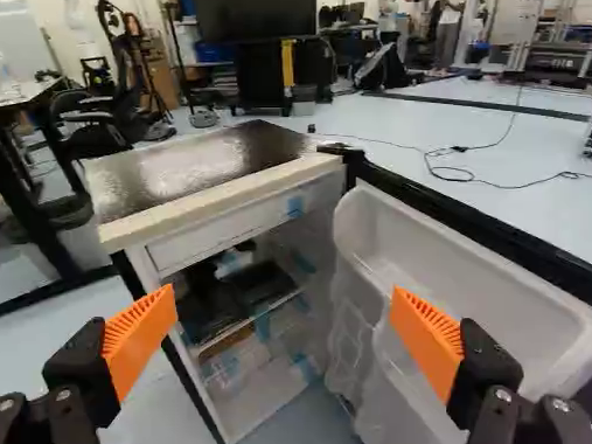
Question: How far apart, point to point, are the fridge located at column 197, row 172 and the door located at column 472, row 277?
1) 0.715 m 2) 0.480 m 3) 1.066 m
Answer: 2

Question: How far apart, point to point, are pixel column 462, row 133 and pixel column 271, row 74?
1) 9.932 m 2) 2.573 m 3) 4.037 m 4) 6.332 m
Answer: 2

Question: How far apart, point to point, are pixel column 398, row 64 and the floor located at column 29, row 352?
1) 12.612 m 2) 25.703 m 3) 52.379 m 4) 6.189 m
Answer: 4

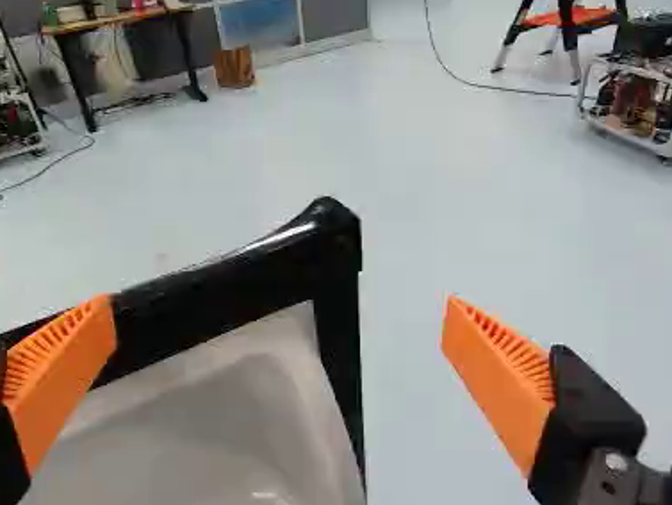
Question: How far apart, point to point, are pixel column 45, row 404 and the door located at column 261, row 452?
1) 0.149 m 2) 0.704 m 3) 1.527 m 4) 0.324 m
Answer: 1

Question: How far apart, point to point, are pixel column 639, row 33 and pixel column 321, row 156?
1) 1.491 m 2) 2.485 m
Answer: 1

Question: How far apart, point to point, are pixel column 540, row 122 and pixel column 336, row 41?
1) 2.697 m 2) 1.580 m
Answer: 1

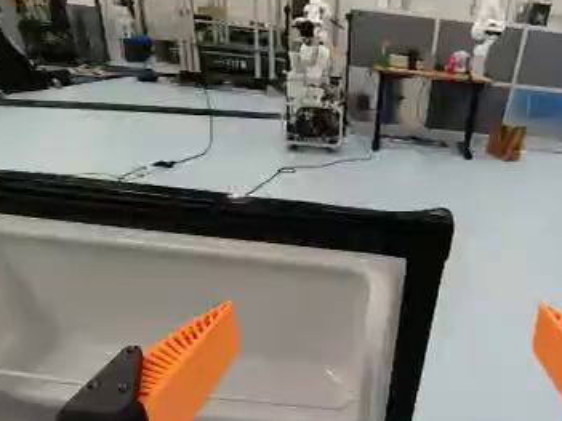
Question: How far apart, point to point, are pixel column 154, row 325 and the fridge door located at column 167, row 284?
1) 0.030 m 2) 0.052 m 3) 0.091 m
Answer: 2

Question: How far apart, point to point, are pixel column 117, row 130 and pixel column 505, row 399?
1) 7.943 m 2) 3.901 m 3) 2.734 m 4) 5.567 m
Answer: 2

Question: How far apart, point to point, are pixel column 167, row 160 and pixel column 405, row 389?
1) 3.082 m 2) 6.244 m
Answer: 1

